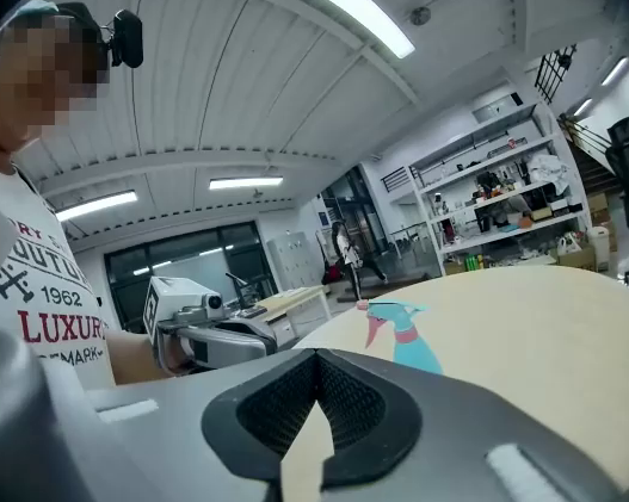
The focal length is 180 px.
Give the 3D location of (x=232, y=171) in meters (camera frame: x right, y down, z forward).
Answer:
(-1.337, -1.307, 2.661)

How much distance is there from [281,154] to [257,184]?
0.62m

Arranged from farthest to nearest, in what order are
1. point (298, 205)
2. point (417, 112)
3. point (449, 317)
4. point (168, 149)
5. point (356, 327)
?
point (298, 205) > point (417, 112) > point (168, 149) > point (356, 327) > point (449, 317)

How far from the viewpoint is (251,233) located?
4364 millimetres

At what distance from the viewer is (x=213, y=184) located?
217.6 cm

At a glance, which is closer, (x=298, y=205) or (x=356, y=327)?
(x=356, y=327)

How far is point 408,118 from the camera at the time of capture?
91.10 inches

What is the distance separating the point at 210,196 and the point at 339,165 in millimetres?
2580

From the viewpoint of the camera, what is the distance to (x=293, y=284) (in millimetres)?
3895

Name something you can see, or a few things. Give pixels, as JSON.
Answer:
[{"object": "spray bottle", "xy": [406, 336]}]

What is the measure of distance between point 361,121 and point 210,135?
84.78 inches

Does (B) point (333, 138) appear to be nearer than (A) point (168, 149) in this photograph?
No

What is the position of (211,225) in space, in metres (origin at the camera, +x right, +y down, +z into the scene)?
(-2.309, -0.575, 3.733)

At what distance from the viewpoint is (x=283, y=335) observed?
9.216 ft

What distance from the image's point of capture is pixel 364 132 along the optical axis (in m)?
2.76

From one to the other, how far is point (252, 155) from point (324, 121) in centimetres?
112.9

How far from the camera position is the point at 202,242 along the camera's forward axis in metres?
3.65

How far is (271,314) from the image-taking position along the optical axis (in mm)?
1501
